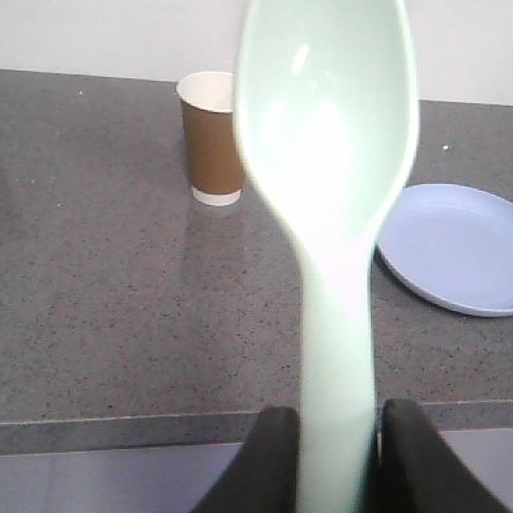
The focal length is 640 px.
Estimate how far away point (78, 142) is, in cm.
80.2
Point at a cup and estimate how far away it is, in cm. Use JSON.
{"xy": [206, 92], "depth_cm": 71.2}
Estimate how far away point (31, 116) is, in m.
0.826
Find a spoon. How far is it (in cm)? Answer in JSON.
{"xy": [325, 92], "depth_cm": 14.4}
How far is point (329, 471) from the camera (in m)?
0.091
